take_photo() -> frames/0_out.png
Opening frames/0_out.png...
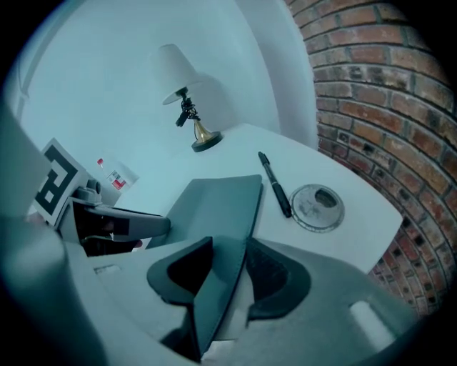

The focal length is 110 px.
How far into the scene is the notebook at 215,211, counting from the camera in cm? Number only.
13.3
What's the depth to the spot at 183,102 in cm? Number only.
29.8
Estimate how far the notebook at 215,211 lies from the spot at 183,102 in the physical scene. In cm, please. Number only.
37.7
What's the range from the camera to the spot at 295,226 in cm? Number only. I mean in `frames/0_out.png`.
10.0
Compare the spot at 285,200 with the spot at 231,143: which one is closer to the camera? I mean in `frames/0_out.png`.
spot at 285,200
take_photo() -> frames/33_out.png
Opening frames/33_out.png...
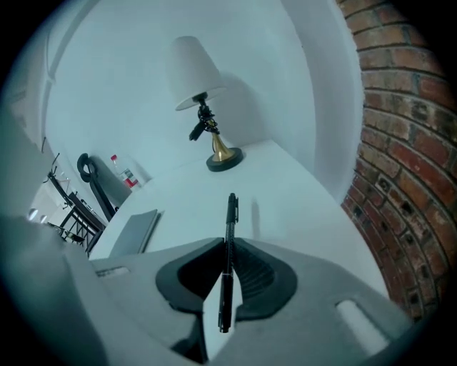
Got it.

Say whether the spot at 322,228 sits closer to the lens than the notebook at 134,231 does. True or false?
True.
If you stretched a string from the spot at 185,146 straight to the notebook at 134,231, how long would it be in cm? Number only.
37.7
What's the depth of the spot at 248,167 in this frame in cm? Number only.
29.6
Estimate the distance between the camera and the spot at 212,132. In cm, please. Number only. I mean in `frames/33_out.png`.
30.8
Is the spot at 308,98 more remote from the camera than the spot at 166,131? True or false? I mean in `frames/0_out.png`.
False.
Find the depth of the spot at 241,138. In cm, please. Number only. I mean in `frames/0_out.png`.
32.8
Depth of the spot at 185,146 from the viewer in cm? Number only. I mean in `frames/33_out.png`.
44.7
